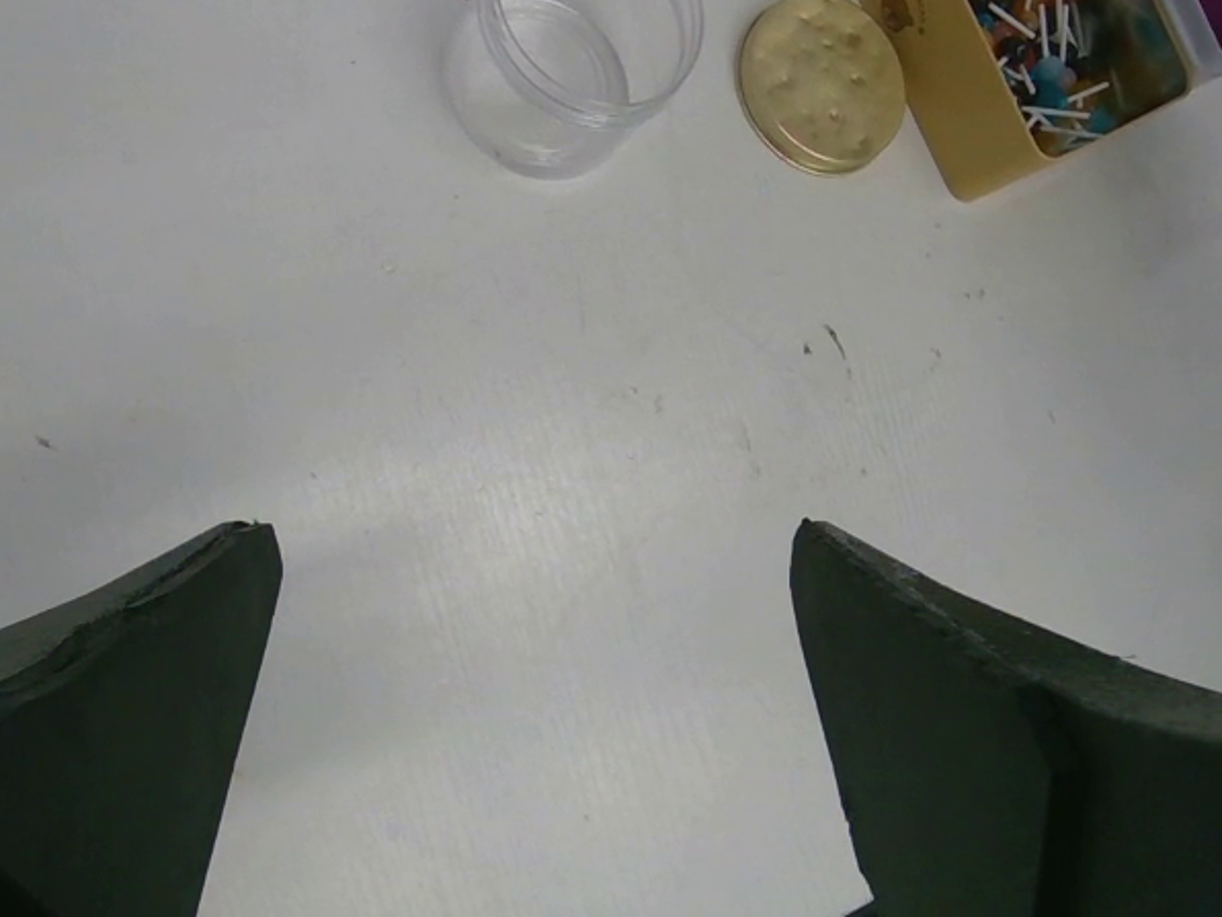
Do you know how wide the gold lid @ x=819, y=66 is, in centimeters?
I'd say 8.1 cm.
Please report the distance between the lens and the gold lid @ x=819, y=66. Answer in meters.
The depth is 0.397 m.
